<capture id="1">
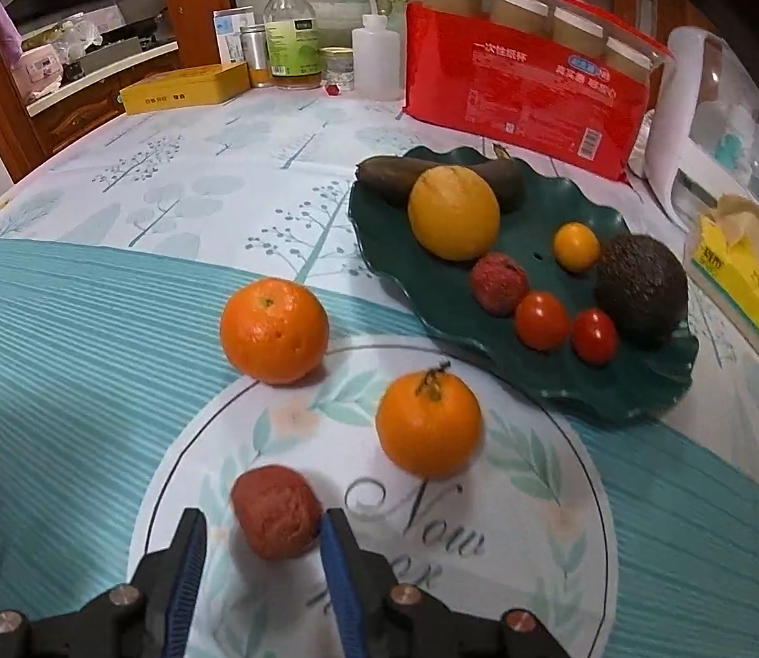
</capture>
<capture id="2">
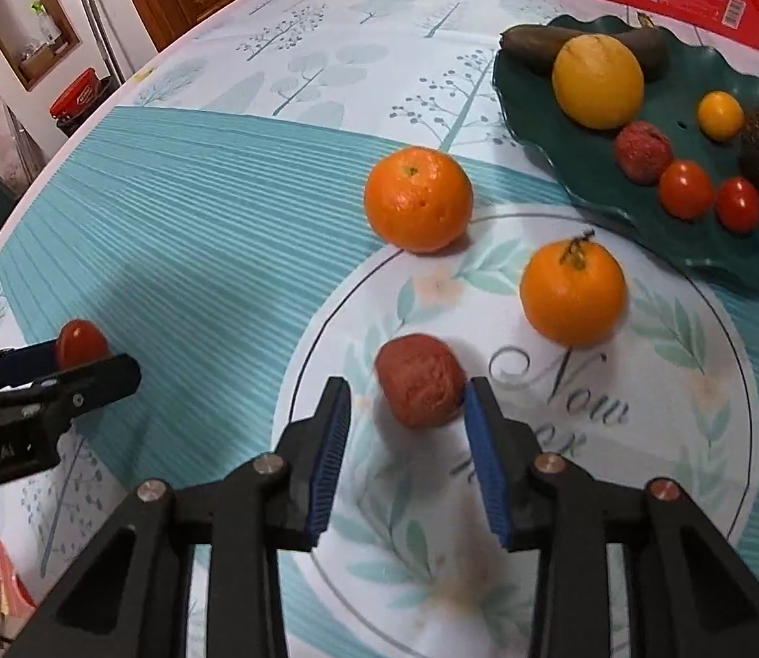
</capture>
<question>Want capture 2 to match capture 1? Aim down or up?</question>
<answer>Up</answer>
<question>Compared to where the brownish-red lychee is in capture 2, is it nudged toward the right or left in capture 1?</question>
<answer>Left</answer>
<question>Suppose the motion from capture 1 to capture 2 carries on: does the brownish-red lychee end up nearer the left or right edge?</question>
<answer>Right</answer>
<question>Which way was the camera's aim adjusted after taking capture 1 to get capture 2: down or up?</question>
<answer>Down</answer>
